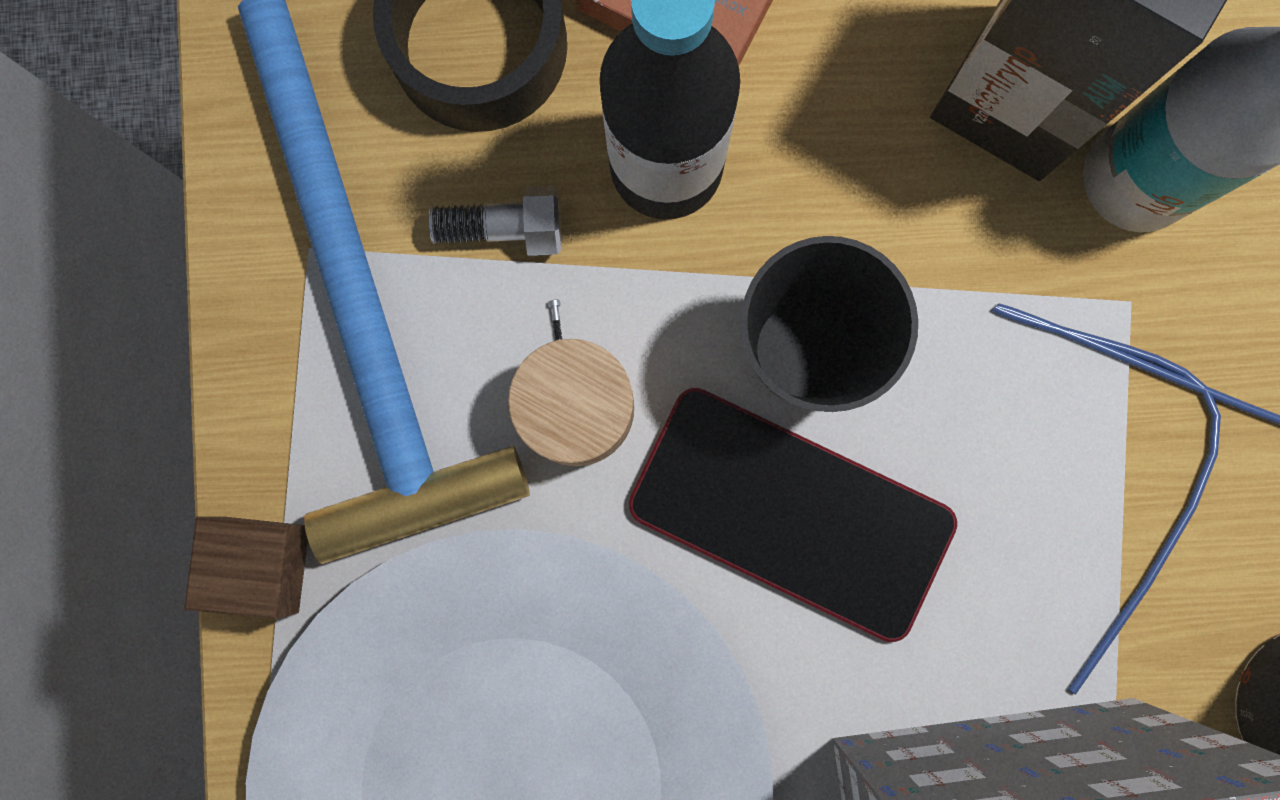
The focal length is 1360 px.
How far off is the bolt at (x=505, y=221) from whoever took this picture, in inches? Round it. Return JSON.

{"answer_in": 27}

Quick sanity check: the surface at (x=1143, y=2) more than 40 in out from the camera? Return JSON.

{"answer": false}

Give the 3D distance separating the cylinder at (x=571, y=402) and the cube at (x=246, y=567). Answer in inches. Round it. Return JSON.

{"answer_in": 7}

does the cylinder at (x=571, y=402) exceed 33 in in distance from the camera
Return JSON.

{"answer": false}

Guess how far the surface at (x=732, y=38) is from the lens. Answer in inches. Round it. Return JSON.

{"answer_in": 27}

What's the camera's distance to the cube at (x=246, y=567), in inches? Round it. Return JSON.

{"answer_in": 26}

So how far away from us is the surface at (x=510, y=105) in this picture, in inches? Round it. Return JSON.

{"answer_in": 27}

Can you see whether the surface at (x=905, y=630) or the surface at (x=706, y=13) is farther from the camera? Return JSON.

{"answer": "surface at (x=905, y=630)"}

